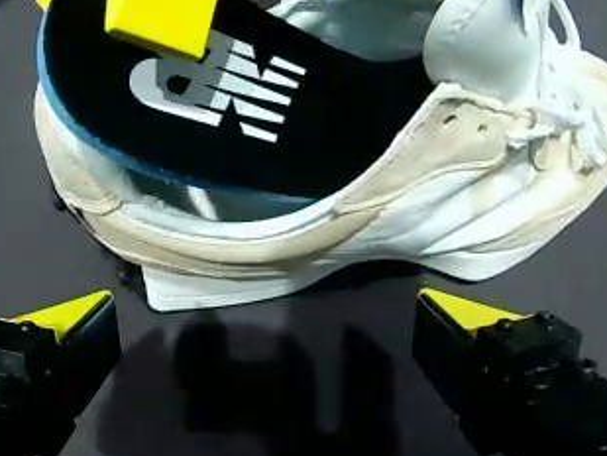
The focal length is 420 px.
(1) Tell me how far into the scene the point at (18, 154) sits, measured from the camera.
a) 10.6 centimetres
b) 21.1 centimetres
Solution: b
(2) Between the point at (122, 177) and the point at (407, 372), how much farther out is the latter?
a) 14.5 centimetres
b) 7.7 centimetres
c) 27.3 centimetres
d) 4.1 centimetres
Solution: b
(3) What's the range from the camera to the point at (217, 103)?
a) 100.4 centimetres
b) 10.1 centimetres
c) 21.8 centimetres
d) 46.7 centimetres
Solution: b
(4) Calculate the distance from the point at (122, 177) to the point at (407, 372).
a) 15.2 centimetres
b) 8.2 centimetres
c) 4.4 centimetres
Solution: a
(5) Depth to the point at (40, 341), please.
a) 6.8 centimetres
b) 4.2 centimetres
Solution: a
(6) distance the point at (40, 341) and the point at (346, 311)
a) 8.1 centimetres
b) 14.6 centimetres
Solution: b
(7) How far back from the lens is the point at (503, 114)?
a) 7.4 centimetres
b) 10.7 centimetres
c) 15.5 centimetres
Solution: b
